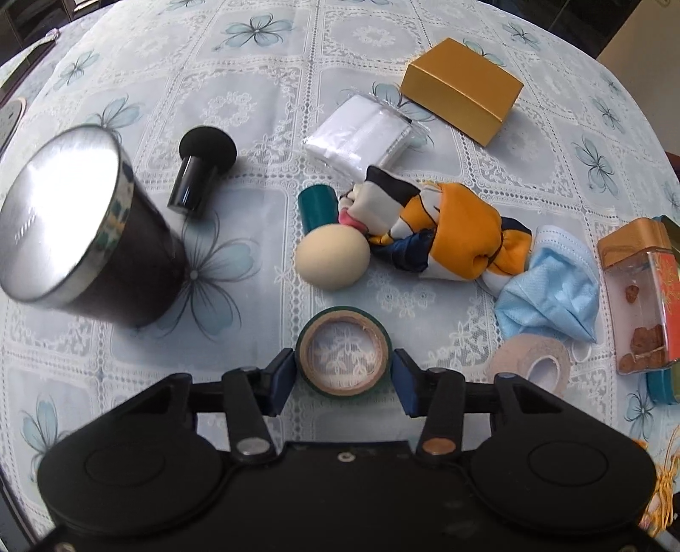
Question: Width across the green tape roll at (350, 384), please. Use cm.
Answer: 5.0 centimetres

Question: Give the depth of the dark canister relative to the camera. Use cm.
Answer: 8.0 centimetres

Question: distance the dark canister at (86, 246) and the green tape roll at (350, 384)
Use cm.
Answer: 14.6 centimetres

